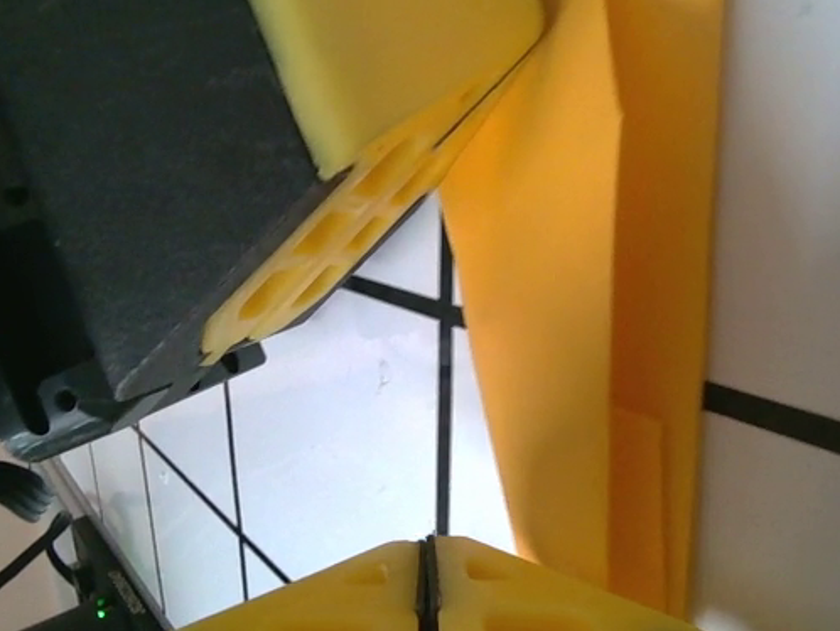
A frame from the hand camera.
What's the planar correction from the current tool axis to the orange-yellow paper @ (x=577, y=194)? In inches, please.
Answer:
right by 0.8 inches, then up by 1.9 inches
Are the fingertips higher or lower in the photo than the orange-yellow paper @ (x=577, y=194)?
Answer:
lower
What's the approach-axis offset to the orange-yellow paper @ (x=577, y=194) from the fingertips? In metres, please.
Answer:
0.022 metres
